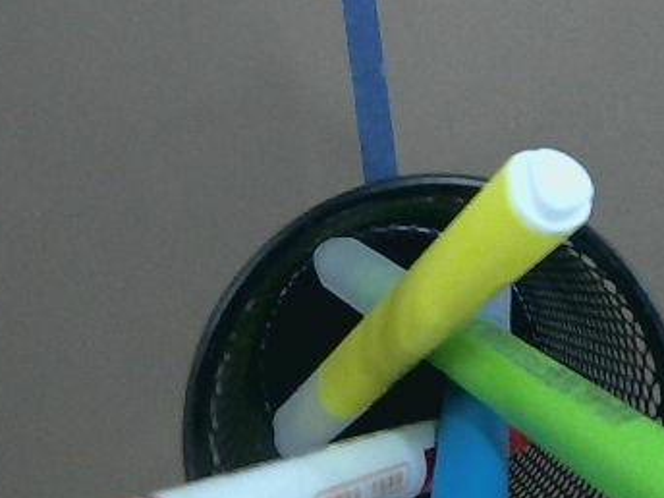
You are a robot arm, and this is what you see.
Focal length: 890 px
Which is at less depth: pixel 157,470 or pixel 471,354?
pixel 471,354
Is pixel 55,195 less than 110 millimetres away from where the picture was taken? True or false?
false
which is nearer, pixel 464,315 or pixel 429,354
pixel 464,315
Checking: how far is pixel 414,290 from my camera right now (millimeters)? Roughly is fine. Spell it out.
one hundred fifty-three millimetres
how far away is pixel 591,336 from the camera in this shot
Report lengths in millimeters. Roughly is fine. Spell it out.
one hundred ninety-eight millimetres
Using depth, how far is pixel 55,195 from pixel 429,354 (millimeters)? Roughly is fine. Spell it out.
one hundred thirty millimetres
